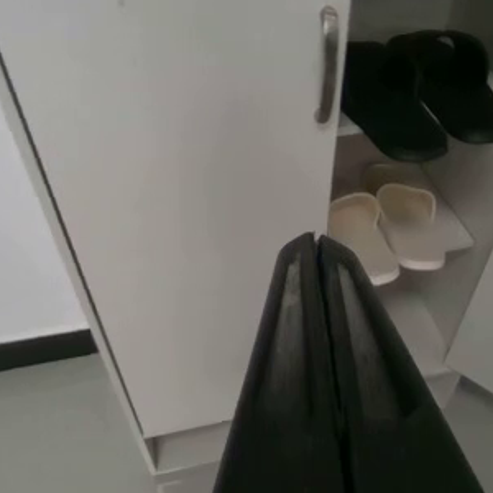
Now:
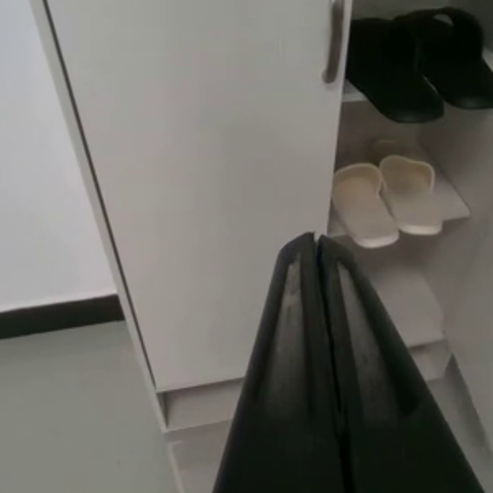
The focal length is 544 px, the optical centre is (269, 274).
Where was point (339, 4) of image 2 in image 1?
[332, 36]
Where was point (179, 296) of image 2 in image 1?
[164, 344]
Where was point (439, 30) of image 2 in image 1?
[440, 53]
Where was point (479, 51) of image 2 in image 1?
[483, 77]
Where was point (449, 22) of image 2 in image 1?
[451, 44]
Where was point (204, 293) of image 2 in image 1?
[191, 340]
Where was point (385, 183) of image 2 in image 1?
[383, 213]
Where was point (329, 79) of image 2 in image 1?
[323, 119]
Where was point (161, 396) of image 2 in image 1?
[149, 440]
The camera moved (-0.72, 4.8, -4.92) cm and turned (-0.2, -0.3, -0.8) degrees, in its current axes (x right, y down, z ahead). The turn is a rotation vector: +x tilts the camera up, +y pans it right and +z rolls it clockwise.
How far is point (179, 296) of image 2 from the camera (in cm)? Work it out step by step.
In image 1: (164, 344)
Lens distortion: small
Without the rotation = (164, 344) rotated by (0.2, 0.3, 0.8) degrees = (166, 341)
Parallax in y = 341 − 296 = 45 px
Pixels from centre = 341 − 274 = 67 px
Depth = (focal length × move down − pixels from centre × move ahead) ÷ parallax = (544 × 4.8 − 67 × (-4.92)) ÷ 45 = (2611.2 − (-329.64)) ÷ 45 = 2940.84 ÷ 45 = 65.4 cm
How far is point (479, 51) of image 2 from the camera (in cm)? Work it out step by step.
In image 1: (483, 77)
Lens distortion: small
Without the rotation = (483, 77) rotated by (0.2, 0.3, 0.8) degrees = (489, 77)
Parallax in y = 77 − 51 = 26 px
Pixels from centre = 77 − 274 = -197 px
Depth = (focal length × move down − pixels from centre × move ahead) ÷ parallax = (544 × 4.8 − (-197) × (-4.92)) ÷ 26 = (2611.2 − 969.24) ÷ 26 = 1641.96 ÷ 26 = 63.2 cm
